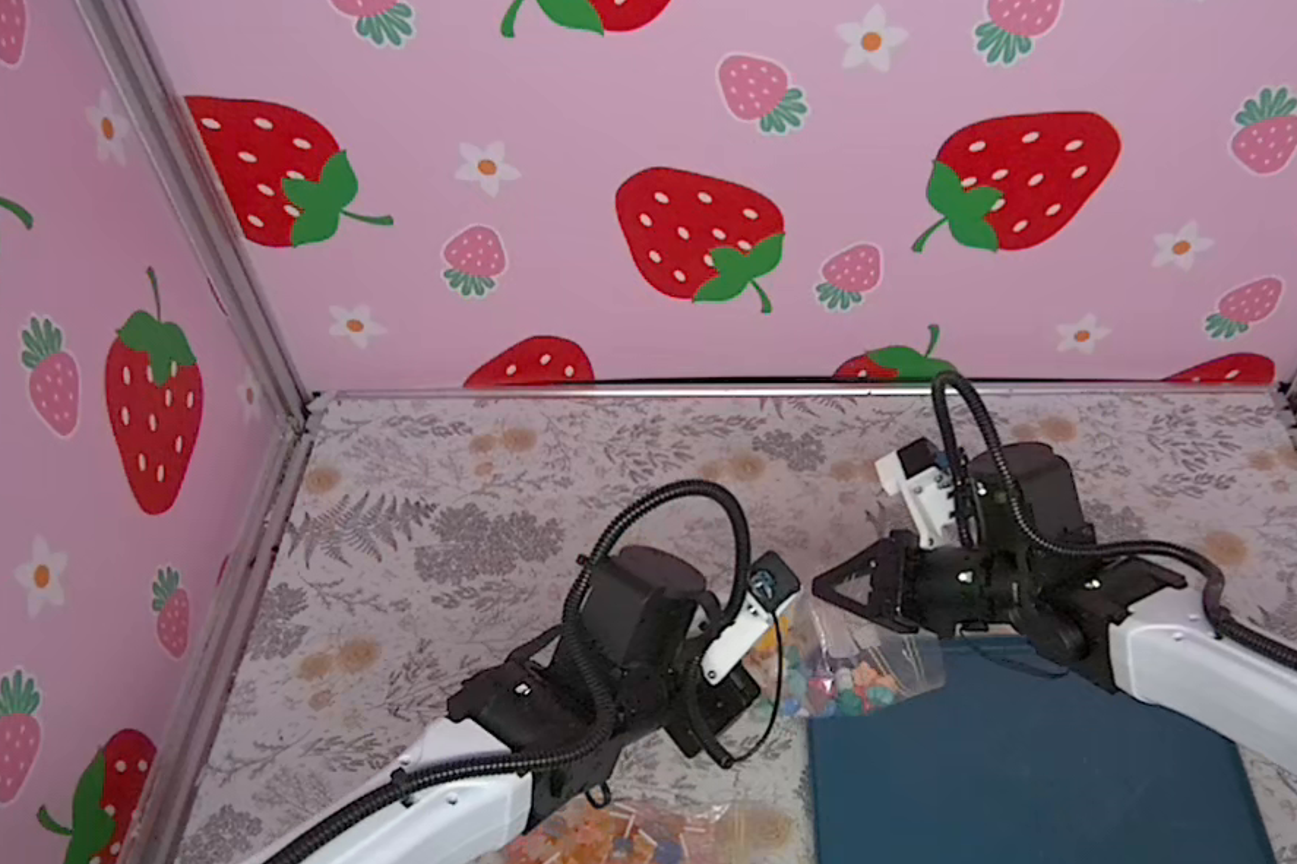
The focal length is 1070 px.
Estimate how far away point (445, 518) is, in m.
1.135
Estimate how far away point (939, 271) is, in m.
1.160
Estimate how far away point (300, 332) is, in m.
1.192
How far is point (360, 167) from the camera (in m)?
1.050
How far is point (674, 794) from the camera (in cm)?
93.6
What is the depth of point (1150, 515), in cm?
113.7
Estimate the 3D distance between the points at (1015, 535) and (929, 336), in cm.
59.9
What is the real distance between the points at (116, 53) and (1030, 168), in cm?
83.7
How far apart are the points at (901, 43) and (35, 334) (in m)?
0.763
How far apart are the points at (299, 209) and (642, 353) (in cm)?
39.4
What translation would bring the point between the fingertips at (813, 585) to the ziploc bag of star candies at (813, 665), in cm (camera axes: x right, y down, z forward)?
0.5, 7.7, 7.9
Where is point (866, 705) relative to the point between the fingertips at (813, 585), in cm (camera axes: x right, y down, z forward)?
4.7, 10.5, 4.7
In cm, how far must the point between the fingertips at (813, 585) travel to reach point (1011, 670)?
17.1
